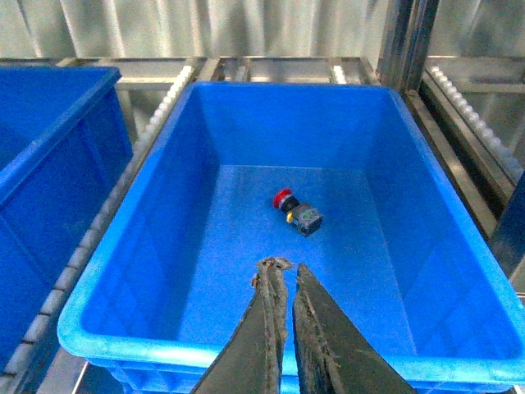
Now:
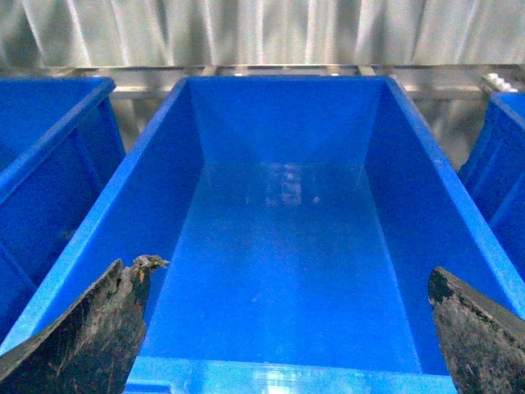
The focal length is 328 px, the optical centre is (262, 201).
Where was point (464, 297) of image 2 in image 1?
on the gripper
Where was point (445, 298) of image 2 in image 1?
on the gripper
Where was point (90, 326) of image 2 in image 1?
on the gripper
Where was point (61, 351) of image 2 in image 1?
on the gripper
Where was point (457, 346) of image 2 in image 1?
on the gripper
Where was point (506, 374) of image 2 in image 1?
on the gripper
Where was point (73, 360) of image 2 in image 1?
on the gripper
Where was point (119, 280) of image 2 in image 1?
on the gripper
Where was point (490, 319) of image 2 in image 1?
on the gripper
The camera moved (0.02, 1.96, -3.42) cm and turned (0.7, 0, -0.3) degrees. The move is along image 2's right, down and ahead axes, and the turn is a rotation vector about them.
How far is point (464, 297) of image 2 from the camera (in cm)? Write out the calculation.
In image 1: it moves with the camera, so can't triangulate
Depth ≈ 8.3 cm
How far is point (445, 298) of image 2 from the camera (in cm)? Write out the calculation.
In image 1: it moves with the camera, so can't triangulate
Depth ≈ 9.0 cm
